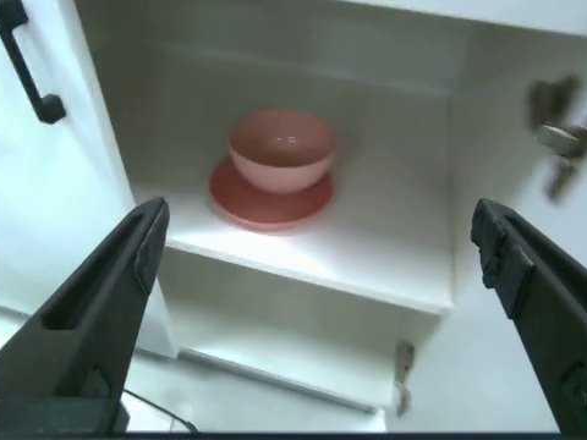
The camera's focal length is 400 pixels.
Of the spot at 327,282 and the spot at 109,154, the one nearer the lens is the spot at 109,154.
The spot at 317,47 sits 731 millimetres from the camera.
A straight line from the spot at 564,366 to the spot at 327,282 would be 381 millimetres long.
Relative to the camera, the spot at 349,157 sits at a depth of 585 millimetres.
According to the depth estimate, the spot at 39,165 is 402 millimetres from the camera.
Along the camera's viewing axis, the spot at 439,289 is 449 millimetres out.
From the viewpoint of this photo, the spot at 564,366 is 80 millimetres away.
